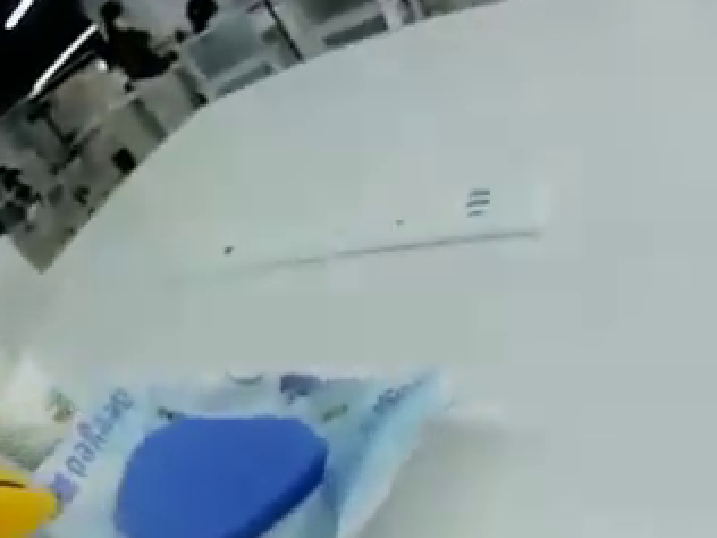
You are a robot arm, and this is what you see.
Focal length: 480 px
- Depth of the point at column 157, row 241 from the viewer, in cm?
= 47.9
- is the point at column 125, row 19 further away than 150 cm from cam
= Yes
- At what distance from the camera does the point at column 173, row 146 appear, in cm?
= 84.1
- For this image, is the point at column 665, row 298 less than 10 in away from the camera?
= Yes
